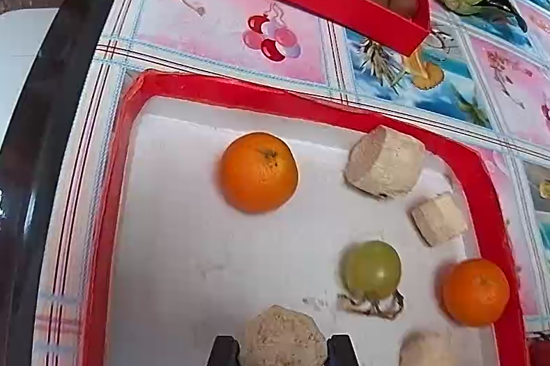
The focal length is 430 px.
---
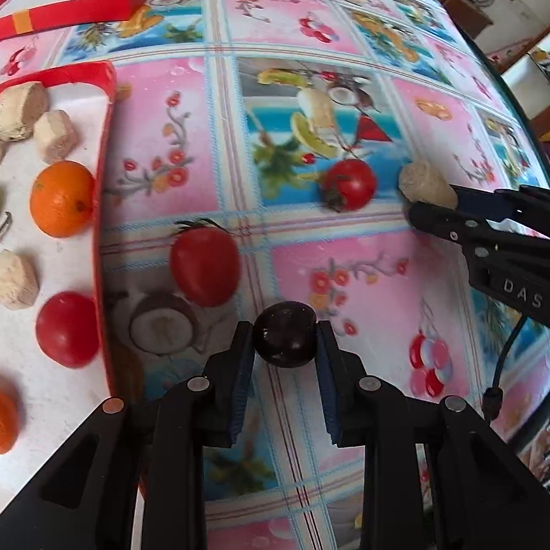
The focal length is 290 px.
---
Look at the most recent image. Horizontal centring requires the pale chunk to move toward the left.
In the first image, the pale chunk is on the right.
